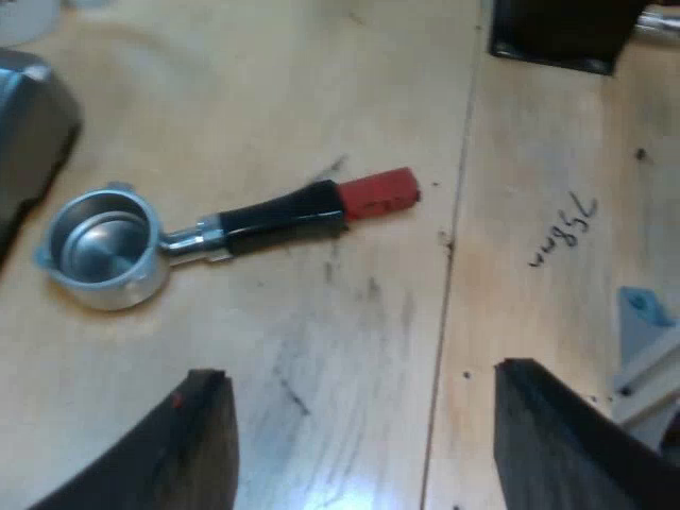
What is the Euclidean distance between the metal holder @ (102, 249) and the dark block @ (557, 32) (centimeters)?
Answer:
33.4 cm
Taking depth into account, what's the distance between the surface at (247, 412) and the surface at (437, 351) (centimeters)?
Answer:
10.8 cm
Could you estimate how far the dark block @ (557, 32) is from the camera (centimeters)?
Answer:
45.2 cm
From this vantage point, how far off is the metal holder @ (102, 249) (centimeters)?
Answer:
35.5 cm
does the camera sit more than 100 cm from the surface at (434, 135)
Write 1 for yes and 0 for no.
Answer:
0
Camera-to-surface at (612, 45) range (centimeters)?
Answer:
45.6 cm
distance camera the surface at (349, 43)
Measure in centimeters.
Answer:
47.0 cm
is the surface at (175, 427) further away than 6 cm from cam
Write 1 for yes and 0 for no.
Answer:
1
